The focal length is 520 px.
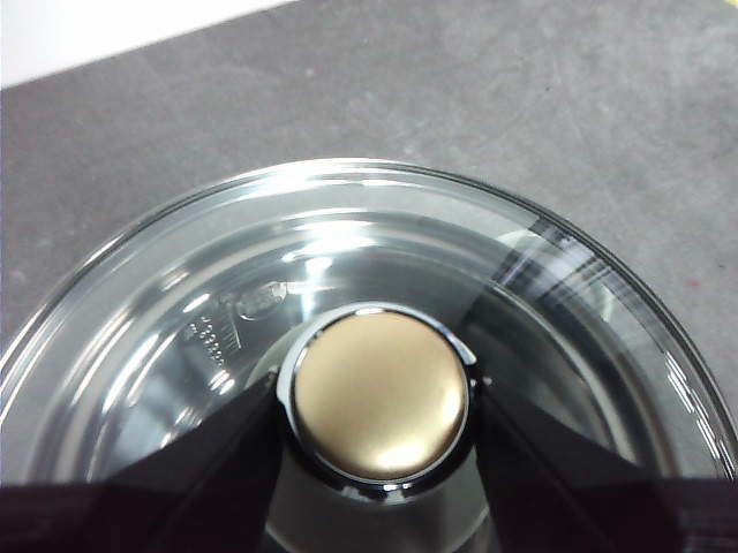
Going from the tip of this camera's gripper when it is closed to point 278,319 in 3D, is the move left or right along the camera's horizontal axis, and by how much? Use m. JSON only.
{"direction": "left", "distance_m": 0.036}

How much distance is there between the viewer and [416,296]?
0.639 feet

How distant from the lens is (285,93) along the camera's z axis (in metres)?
0.537

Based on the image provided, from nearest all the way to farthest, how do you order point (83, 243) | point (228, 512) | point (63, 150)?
point (228, 512) < point (83, 243) < point (63, 150)

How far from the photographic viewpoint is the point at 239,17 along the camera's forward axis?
2.001ft

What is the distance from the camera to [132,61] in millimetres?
556

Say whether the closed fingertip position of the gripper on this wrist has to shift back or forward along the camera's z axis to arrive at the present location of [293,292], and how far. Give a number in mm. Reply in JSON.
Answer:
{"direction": "forward", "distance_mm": 60}

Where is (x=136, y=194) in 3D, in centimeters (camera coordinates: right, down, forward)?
(-20.6, -7.1, 45.0)

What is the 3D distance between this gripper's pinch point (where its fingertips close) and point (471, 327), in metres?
0.069

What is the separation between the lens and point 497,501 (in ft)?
0.336

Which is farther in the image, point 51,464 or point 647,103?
point 647,103

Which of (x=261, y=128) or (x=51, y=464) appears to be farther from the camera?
(x=261, y=128)

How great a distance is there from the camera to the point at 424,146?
0.507 m

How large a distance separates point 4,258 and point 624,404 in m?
0.443

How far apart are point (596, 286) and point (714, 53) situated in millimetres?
630

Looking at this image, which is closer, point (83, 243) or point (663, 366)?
point (663, 366)

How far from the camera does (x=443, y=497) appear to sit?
122 mm

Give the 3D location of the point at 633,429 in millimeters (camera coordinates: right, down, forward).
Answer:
(80, 48, 165)

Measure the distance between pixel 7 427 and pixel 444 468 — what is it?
0.128 metres

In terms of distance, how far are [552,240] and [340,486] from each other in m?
0.125

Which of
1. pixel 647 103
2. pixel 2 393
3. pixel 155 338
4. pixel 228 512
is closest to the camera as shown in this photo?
pixel 228 512

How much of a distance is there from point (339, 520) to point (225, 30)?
60.4cm

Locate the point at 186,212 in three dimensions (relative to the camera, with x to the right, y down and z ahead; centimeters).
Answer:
(-6.8, -2.3, 18.6)

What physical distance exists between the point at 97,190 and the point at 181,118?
4.32 inches

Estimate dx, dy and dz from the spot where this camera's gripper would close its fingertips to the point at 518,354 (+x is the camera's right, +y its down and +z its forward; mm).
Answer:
(50, 1, 53)

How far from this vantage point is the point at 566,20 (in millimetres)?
661

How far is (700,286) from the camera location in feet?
1.412
